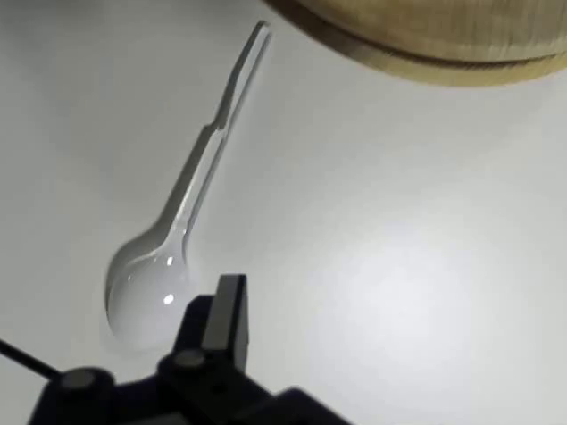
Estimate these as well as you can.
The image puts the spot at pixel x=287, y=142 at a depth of 28.7 cm.
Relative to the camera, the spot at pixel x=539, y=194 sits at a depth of 31.5 cm.
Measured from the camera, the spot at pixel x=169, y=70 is 27.0 cm away.
